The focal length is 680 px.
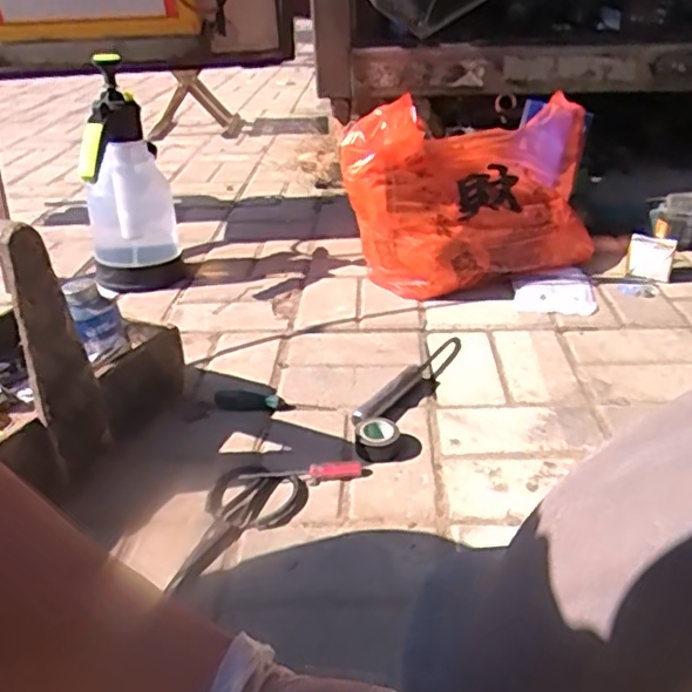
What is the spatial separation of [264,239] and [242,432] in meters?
0.662

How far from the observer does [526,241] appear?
3.630 feet

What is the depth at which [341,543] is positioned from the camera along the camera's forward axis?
0.640 meters

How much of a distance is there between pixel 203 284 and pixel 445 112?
0.892 metres

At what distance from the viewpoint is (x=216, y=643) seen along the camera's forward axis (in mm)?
292

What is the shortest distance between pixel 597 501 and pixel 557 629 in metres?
0.038

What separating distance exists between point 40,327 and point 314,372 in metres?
0.364

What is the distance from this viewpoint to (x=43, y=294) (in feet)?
2.074

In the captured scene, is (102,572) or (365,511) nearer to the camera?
(102,572)

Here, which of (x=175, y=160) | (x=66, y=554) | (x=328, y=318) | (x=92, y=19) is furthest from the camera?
(x=175, y=160)

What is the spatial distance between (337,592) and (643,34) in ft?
4.956

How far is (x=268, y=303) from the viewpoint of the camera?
1095mm

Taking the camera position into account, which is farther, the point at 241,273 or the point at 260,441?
the point at 241,273

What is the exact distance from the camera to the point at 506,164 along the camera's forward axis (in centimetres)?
114.6

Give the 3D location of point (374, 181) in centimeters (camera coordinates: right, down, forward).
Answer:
(4.4, -25.1, 104.0)

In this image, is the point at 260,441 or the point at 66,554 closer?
the point at 66,554

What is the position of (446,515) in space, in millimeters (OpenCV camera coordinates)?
(99, 168, 667)

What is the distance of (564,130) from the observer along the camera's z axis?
118.1 centimetres

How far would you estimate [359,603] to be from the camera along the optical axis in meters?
0.573

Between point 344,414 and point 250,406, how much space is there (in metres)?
0.115

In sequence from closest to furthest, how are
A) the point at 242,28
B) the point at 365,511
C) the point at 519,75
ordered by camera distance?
the point at 365,511 < the point at 242,28 < the point at 519,75

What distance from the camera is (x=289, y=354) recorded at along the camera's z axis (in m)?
0.969

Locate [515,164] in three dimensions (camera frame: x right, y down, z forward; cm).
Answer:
(28.7, -30.7, 114.3)
